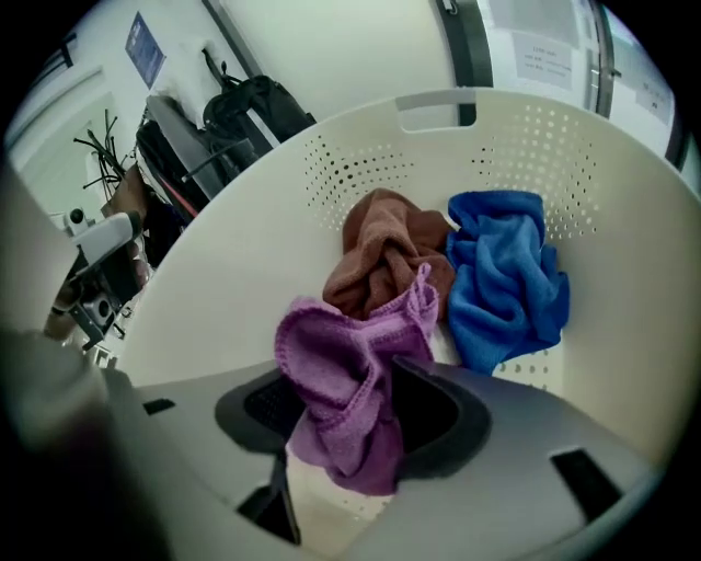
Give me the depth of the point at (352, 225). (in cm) The range from the camera to the point at (352, 225) is 19.5 centimeters.
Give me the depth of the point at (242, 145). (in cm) The range from the camera to the point at (242, 145) is 33.1 centimeters.
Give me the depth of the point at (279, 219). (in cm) The range from the camera to the point at (279, 219) is 12.6 centimeters.
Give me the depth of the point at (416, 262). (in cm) The range from the camera to the point at (416, 262) is 12.6 centimeters.
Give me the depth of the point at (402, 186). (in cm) The range from the camera to the point at (402, 186) is 18.1 centimeters.
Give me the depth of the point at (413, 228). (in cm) The range from the camera to the point at (413, 228) is 15.2 centimeters.
